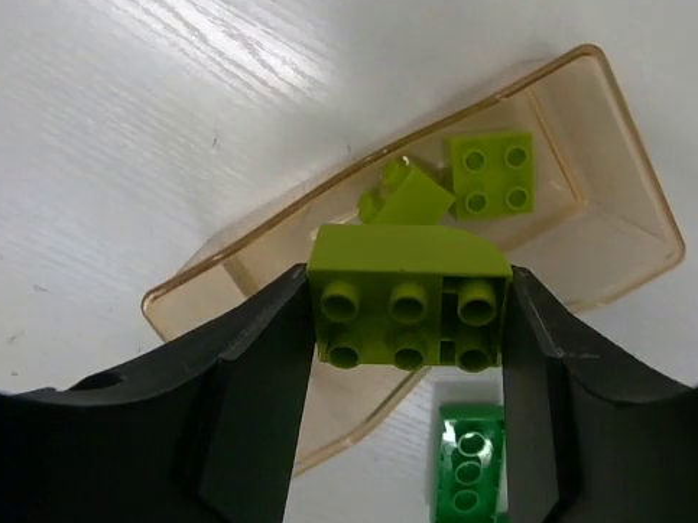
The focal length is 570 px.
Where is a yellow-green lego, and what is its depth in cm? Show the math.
Position in the image: (406, 296)
Endpoints: (407, 369), (410, 226)
Size in pixels = sqrt((410 - 407)**2 + (369 - 226)**2) = 143 px
Actual size ~ 3.5 cm
Distance = focal length * actual size / size in pixels = 570 * 3.5 / 143 = 14.0 cm
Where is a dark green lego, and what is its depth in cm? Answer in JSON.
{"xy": [470, 458], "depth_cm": 26.4}
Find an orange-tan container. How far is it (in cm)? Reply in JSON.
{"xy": [599, 236], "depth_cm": 22.7}
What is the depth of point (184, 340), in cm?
9.6
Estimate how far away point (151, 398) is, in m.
0.07
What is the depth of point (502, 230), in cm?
24.6
